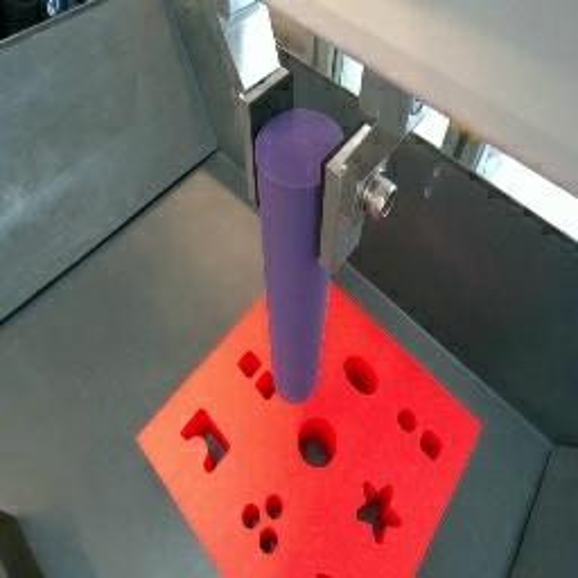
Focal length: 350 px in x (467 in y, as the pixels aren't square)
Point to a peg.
column 296, row 263
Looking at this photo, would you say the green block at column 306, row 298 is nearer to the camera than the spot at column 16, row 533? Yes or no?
Not in this picture.
